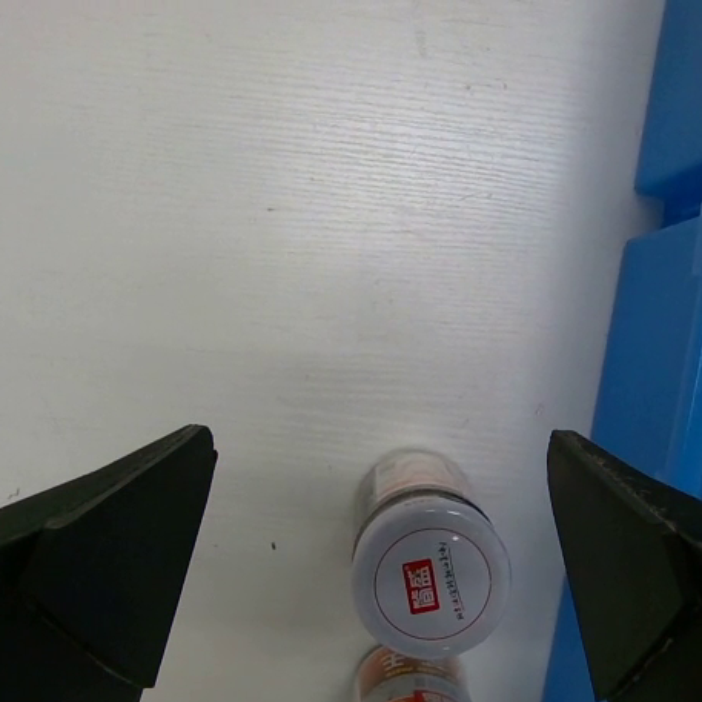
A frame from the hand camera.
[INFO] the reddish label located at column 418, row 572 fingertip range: 95mm
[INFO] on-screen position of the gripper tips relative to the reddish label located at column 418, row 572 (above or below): above
